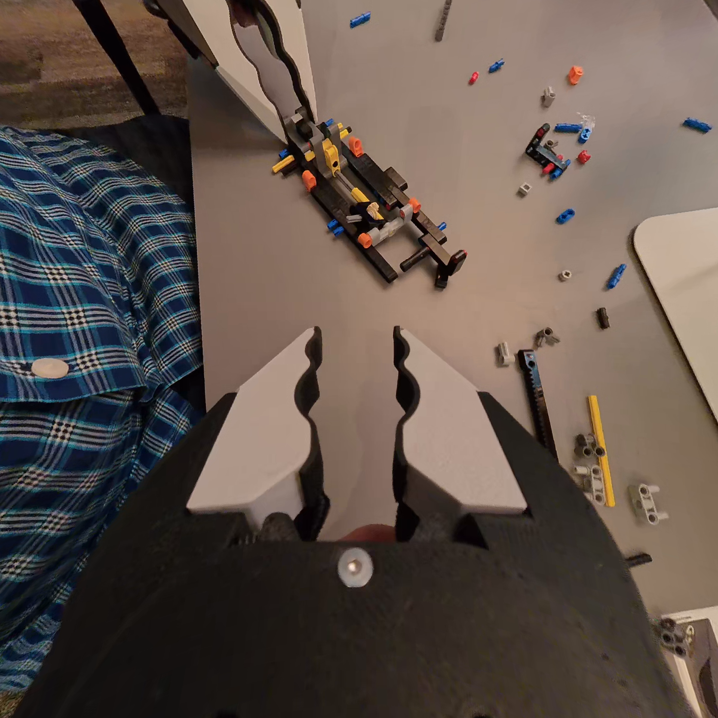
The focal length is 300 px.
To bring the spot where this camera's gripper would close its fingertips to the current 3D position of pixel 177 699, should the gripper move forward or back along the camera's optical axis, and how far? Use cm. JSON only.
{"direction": "back", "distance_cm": 11.5}

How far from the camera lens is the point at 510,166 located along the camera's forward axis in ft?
0.88

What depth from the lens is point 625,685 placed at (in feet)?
0.13

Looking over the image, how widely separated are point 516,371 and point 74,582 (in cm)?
31.9

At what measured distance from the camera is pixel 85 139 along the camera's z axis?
255 millimetres

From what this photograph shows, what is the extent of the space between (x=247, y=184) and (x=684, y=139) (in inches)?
16.15

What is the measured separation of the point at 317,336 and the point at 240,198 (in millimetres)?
188

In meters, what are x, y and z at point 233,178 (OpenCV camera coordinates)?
(-0.105, -0.151, 0.252)

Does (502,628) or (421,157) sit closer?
(502,628)

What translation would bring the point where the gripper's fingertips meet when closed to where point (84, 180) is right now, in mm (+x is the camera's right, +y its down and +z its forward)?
(-210, -122, 77)

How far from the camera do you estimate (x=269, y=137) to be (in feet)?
0.87

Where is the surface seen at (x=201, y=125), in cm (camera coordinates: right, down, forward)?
(-13.8, -20.5, 26.4)

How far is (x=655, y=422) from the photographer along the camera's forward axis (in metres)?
0.21

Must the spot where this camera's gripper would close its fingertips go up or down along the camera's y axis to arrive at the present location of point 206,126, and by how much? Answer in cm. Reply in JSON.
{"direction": "up", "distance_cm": 18.9}

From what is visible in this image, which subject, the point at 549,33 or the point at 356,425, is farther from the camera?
the point at 549,33

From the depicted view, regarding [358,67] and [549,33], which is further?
[549,33]

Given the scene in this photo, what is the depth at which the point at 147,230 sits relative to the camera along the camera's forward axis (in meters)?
0.23

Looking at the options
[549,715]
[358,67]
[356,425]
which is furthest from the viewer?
[358,67]

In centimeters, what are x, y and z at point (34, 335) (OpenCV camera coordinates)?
(-13.4, -1.0, 12.4)

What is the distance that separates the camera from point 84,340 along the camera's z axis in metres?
0.14

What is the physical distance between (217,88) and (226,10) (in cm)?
9.2

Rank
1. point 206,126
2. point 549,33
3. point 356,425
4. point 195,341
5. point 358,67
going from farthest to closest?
point 549,33
point 358,67
point 206,126
point 195,341
point 356,425

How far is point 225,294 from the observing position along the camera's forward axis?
0.23 m

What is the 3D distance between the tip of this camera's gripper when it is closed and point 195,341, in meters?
0.14

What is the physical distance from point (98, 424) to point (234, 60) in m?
0.25

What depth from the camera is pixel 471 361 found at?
221 millimetres

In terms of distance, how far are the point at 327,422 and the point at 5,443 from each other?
0.14m
